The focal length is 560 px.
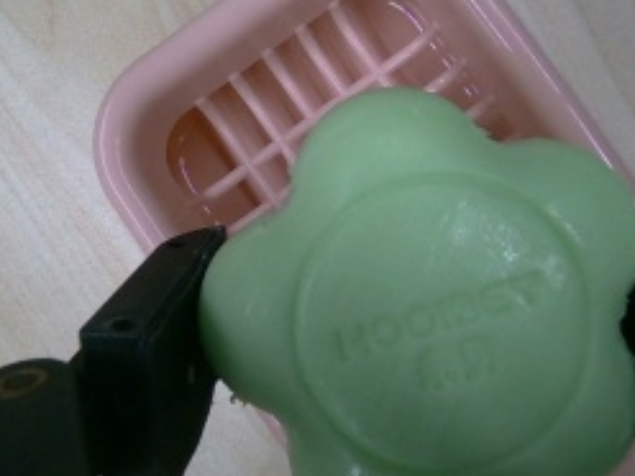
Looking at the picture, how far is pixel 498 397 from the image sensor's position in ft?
0.215

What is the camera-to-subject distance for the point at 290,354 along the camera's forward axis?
7.0cm

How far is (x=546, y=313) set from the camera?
0.214ft

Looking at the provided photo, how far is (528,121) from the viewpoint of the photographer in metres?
0.107

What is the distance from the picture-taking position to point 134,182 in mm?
109

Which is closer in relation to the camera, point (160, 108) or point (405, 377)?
point (405, 377)

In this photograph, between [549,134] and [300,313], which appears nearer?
[300,313]

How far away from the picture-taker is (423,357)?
66 mm

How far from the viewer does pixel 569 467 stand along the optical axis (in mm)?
67

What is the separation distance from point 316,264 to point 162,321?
0.066ft

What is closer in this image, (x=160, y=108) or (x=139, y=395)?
(x=139, y=395)

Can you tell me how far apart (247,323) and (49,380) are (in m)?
0.023

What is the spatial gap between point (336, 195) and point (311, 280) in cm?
1.1

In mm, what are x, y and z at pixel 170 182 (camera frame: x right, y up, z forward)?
(-30, 11, 114)

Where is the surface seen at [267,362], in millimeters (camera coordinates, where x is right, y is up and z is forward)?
(-6, -16, 72)

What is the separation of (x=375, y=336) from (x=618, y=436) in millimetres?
34

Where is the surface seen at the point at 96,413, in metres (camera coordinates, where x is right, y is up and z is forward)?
(-0.026, -0.021, 0.068)

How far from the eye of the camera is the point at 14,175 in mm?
146

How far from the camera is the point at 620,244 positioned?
7.1cm

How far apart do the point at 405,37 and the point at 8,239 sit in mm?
111

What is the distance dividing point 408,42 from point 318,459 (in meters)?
0.083
